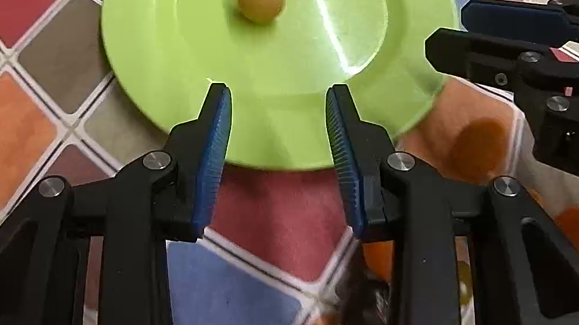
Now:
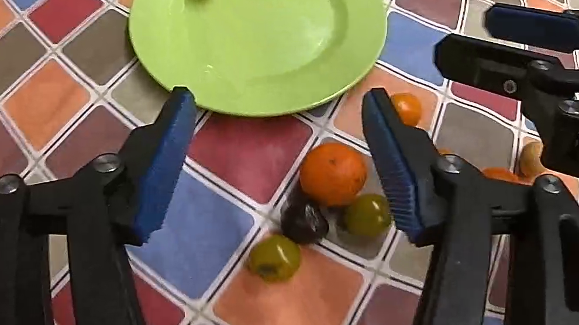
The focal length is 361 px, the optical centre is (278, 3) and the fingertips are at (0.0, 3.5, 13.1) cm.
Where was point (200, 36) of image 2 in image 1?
[203, 33]
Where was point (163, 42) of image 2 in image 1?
[148, 46]
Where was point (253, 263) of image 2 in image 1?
out of view
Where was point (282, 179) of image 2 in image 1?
[334, 247]
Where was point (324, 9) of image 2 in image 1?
out of view
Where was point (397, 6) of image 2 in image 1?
out of view
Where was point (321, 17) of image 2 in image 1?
[370, 2]
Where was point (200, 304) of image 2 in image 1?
out of view
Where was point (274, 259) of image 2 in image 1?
out of view
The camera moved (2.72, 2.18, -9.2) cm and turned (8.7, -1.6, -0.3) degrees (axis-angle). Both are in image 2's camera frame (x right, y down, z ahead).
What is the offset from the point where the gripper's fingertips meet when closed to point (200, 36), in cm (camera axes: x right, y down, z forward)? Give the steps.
Same point in image 1: (203, 33)
Lens distortion: small
Without the rotation = (203, 33) rotated by (-8.7, 1.6, 0.3) degrees = (211, 89)
Disparity in y = 89 - 36 = 53 px
Pixels from centre = 89 - 3 = 86 px
Depth = (focal length × move down - pixels from centre × move ahead) / disparity = (361 × 2.18 - 86 × (-9.2)) / 53 = (786.98 - (-791.2)) / 53 = 1578.18 / 53 = 29.8 cm
Right of the camera ≈ -6.6 cm
Down from the camera ≈ 2.8 cm
Offset = (right, down, depth) - fingertips = (-6.6, 2.8, 29.8) - (0.0, 3.5, 13.1) = (-6.6, -0.7, 16.7) cm
Between the fingers? no
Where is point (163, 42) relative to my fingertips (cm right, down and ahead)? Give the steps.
Same point in image 1: (148, 46)
Lens distortion: small
Without the rotation = (148, 46) rotated by (-8.7, 1.6, 0.3) degrees = (155, 102)
Disparity in y = 102 - 42 = 60 px
Pixels from centre = 102 - 3 = 99 px
Depth = (focal length × move down - pixels from centre × move ahead) / disparity = (361 × 2.18 - 99 × (-9.2)) / 60 = (786.98 - (-910.8)) / 60 = 1697.78 / 60 = 28.3 cm
Right of the camera ≈ -9.4 cm
Down from the camera ≈ 3.2 cm
Offset = (right, down, depth) - fingertips = (-9.4, 3.2, 28.3) - (0.0, 3.5, 13.1) = (-9.4, -0.3, 15.2) cm
Between the fingers? no
